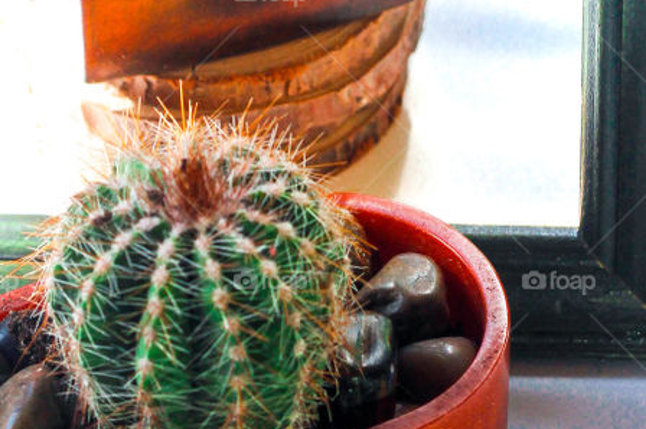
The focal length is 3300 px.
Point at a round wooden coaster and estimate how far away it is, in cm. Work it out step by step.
Pixel: (287, 88)
Edges: (84, 118), (408, 66)
Size in the image = √((408 − 84)² + (118 − 66)²) = 328 px
Actual size ≈ 7.3 cm
Distance from the camera = focal length × actual size ÷ size in the image = 3300 × 7.3 ÷ 328 = 73.4 cm
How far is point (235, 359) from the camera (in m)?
0.608
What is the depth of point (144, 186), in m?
0.621
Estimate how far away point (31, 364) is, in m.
0.664
